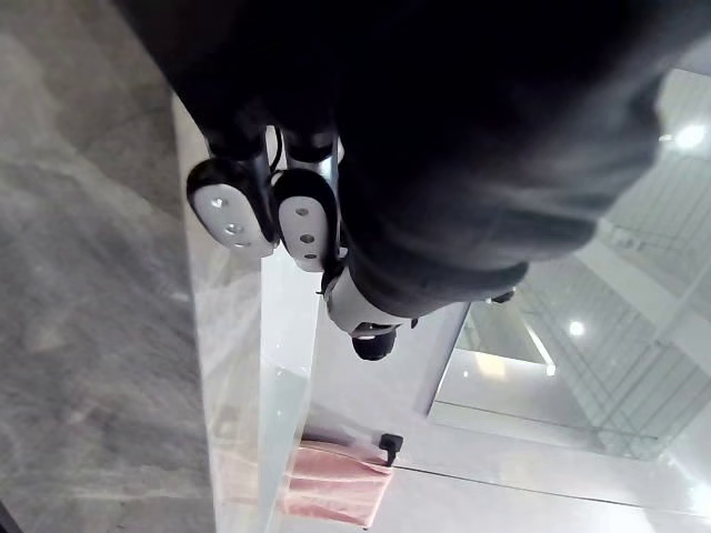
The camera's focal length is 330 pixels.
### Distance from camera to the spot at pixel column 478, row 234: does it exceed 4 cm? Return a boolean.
True

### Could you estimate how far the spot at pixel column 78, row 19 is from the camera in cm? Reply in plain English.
Seen from the camera, the spot at pixel column 78, row 19 lies at a depth of 7.9 cm.

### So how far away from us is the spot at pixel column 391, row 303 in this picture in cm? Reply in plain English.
Looking through the camera, the spot at pixel column 391, row 303 is about 9.7 cm away.

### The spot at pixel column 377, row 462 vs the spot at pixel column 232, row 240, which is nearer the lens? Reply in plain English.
Looking at the spot at pixel column 377, row 462 and the spot at pixel column 232, row 240, the camera sits closer to the spot at pixel column 232, row 240.

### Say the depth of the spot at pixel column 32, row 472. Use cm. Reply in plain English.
The camera is separated from the spot at pixel column 32, row 472 by 20.1 cm.

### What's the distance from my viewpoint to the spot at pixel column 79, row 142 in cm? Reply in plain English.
The camera depth at the spot at pixel column 79, row 142 is 10.0 cm.

